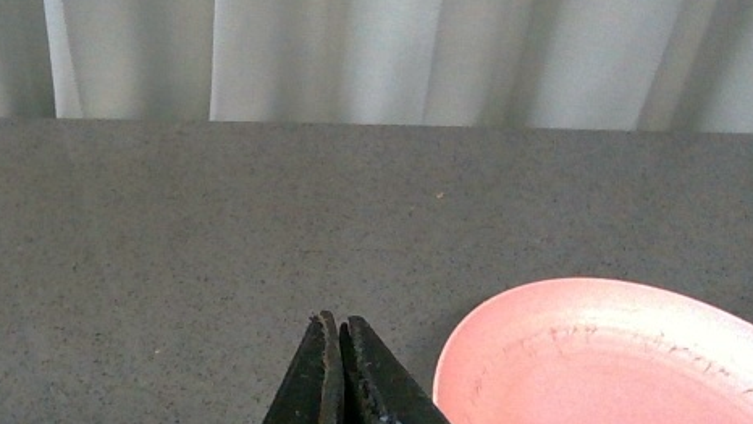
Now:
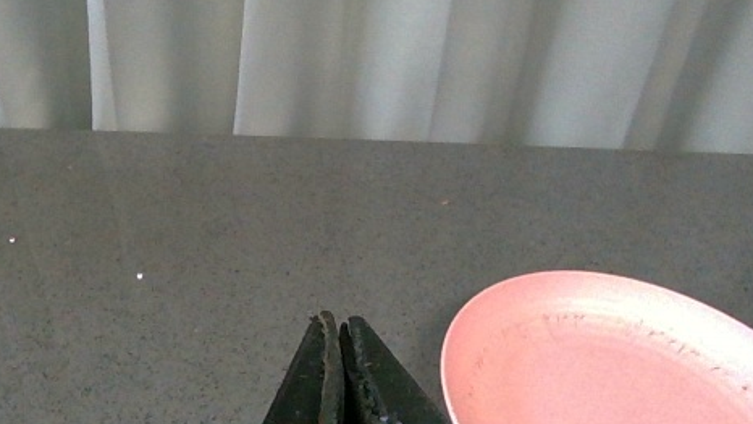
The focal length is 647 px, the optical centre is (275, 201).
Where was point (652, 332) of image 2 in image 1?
[673, 348]
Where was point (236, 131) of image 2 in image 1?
[212, 116]
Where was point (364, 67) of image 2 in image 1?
[351, 44]
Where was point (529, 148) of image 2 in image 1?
[532, 130]
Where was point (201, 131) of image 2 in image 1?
[174, 117]
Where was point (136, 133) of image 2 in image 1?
[104, 120]
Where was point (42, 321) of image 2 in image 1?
out of view
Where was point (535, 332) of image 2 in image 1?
[541, 349]
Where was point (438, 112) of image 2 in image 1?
[433, 93]
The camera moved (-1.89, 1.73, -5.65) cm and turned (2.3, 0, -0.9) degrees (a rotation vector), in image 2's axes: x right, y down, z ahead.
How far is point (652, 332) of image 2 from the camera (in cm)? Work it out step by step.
In image 1: (673, 348)
Lens distortion: small
Corrected for the turn = (673, 348) rotated by (-2.3, 0, 0.9) degrees = (674, 382)
Parallax in y = 382 - 332 = 50 px
Pixels from centre = 382 - 201 = 181 px
Depth = (focal length × move down - pixels from centre × move ahead) / parallax = (647 × 1.73 - 181 × (-5.65)) / 50 = (1119.31 - (-1022.65)) / 50 = 2141.96 / 50 = 42.8 cm
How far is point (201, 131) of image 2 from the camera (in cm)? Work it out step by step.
In image 1: (174, 117)
Lens distortion: small
Corrected for the turn = (174, 117) rotated by (-2.3, 0, 0.9) degrees = (176, 142)
Parallax in x = 176 - 201 = -25 px
Pixels from centre = 176 - 275 = -99 px
Depth = (focal length × move right - pixels from centre × move ahead) / parallax = (647 × (-1.89) - (-99) × (-5.65)) / (-25) = (-1222.83 - 559.35) / (-25) = -1782.18 / (-25) = 71.3 cm
